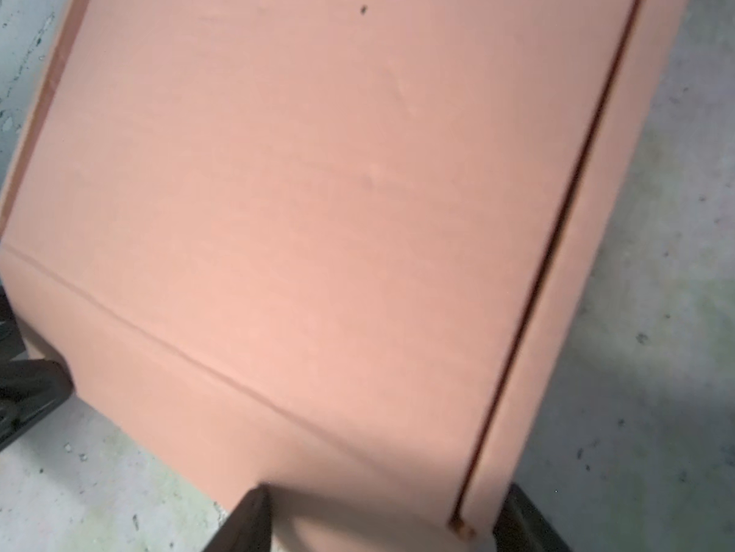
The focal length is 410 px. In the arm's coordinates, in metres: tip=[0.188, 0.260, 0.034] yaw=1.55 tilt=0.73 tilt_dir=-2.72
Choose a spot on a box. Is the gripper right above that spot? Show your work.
Box: pixel (320, 174)
Going straight down, the gripper lands at: (372, 508)
Error right in the image ≈ -0.002 m
Error up in the image ≈ 0.067 m
Image right, in the arm's axes = (cos(yaw), sin(yaw)) = (cos(1.55), sin(1.55)) = (0.021, 1.000)
Image up, in the arm's axes = (-sin(yaw), cos(yaw)) = (-1.000, 0.021)
Move = error right × image right + error up × image up = -0.002 × (0.021, 1.000) + 0.067 × (-1.000, 0.021) = (-0.067, -0.001) m
Target = tip + move = (0.188, 0.260) + (-0.067, -0.001) = (0.121, 0.259) m
Length of the move = √((-0.067)² + (-0.001)²) = 0.067 m
Lined up (within 0.02 m)? 0.067 ≥ 0.02, so no
